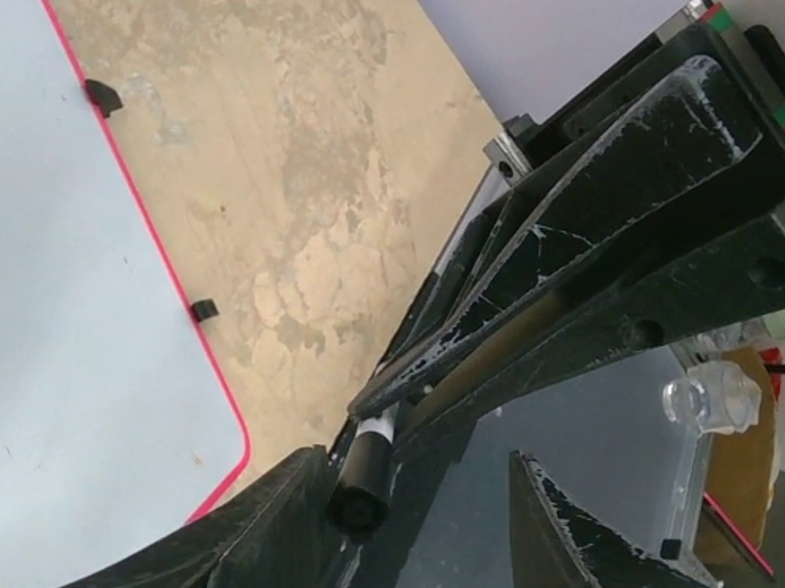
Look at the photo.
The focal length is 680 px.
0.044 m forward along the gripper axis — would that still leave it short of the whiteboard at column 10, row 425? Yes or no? Yes
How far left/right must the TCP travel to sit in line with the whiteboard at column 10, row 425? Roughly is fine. 0.18 m to the left
